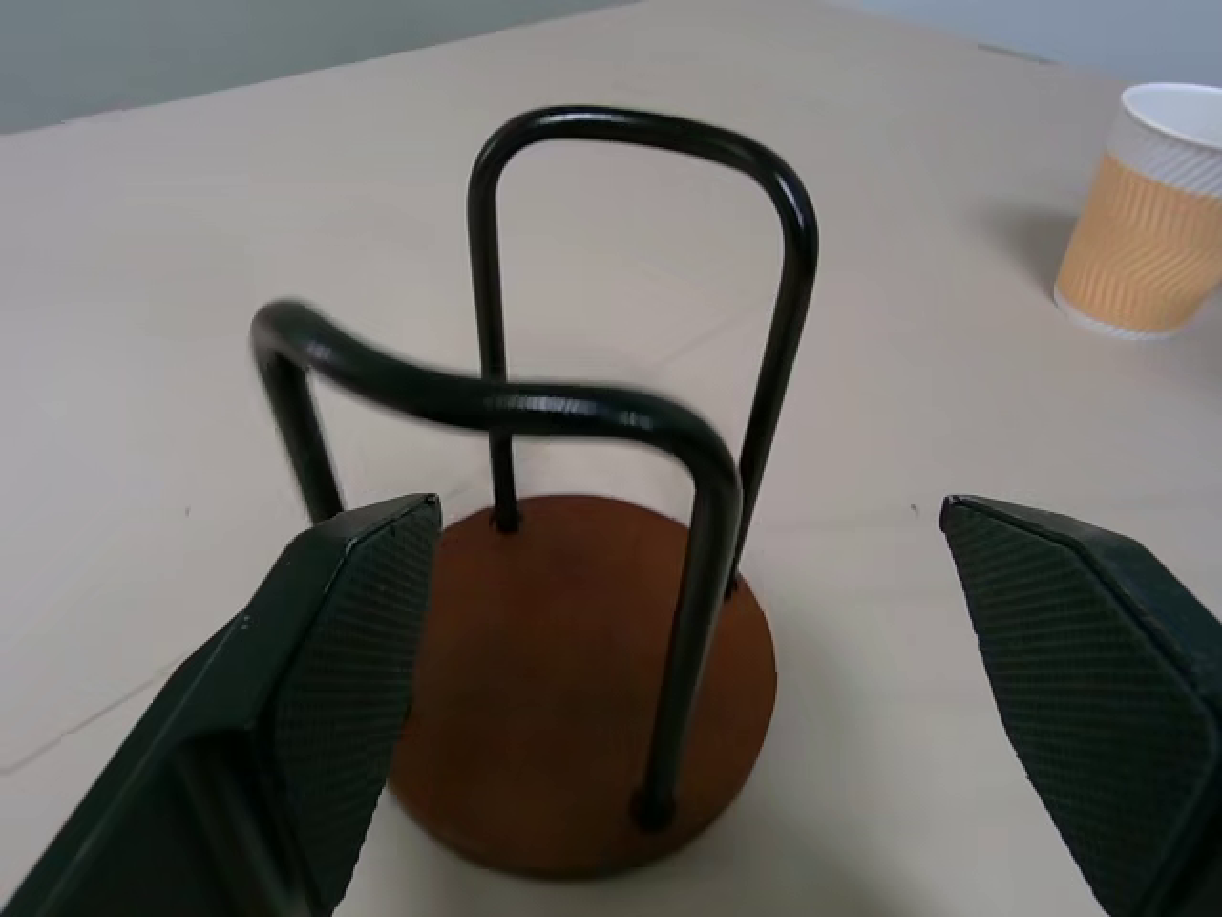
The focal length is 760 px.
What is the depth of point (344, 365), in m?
0.075
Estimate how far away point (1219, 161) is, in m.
0.264
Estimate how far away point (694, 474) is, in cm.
8.6
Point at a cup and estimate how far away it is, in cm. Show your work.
Pixel: (1142, 258)
Edge pixels: (1119, 336), (1208, 88)
Size in the image = √((1208 - 1119)² + (336 - 88)²) = 263 px
Actual size ≈ 10.4 cm
Depth = focal length × actual size / size in the image = 760 × 10.4 / 263 = 30.1 cm
